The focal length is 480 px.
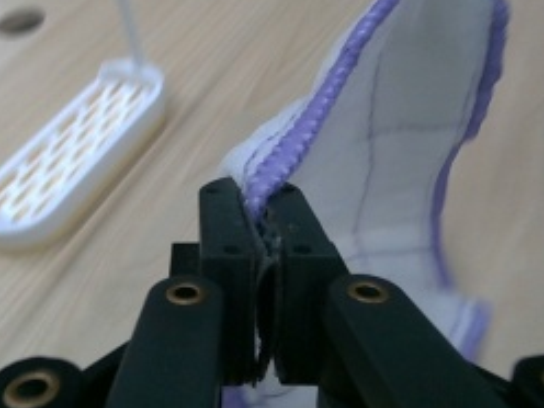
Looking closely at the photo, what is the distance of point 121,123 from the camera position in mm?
304

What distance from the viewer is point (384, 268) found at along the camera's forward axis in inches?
9.72

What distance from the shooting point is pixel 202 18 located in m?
0.427

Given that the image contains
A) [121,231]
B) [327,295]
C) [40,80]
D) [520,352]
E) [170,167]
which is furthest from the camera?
[40,80]

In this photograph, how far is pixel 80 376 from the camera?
58 mm

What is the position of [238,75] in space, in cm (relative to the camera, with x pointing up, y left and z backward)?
(10.2, 2.8, -37.6)

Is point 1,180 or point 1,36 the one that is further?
point 1,36

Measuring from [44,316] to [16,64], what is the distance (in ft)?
0.818

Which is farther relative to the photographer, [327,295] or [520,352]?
[520,352]

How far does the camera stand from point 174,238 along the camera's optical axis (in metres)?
0.280

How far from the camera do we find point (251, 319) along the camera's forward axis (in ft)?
0.264

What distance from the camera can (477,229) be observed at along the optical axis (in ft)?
0.952

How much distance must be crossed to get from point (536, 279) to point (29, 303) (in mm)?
274

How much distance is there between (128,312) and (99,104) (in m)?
0.164

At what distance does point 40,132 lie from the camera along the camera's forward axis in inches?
12.27

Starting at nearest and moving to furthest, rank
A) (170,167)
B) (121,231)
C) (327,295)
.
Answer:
(327,295)
(121,231)
(170,167)

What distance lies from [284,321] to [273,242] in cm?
1.5

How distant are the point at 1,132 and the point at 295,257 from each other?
0.333m

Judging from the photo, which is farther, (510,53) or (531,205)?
(510,53)

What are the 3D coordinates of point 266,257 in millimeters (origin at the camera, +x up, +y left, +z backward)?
(-10, 1, -87)

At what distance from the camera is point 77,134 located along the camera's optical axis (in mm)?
316

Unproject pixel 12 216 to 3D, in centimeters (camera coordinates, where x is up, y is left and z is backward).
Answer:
(-0.8, 15.8, -27.2)

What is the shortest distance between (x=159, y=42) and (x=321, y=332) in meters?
0.375
